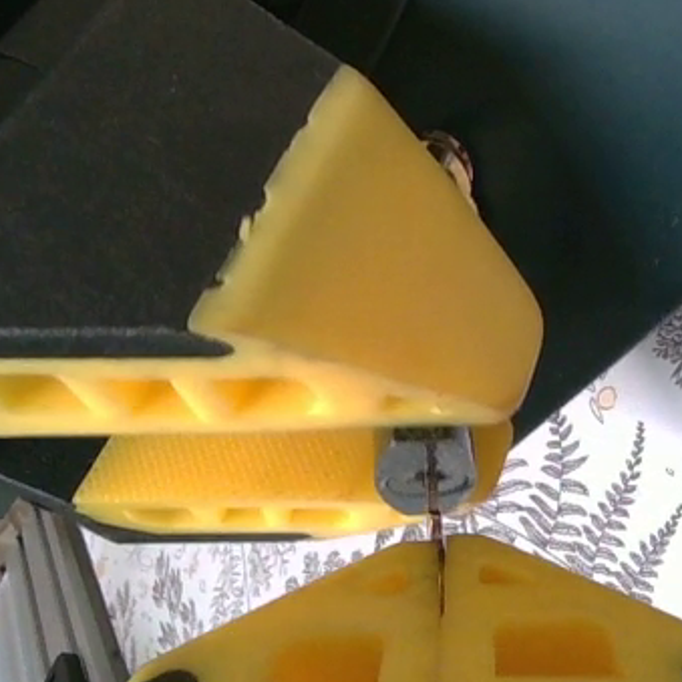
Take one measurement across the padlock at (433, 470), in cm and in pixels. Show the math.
Real size ≈ 1.3 cm
Edge pixels: (375, 470), (475, 470)
Size in pixels = 475 − 375 = 100 px
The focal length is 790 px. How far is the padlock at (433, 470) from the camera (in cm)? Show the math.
Depth = focal length × real size / size in pixels = 790 × 1.3 / 100 = 10.3 cm
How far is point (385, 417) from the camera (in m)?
0.085
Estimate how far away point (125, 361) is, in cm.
7.3
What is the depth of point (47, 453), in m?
0.115
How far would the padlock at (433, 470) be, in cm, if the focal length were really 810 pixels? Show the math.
Depth = focal length × real size / size in pixels = 810 × 1.3 / 100 = 10.5 cm
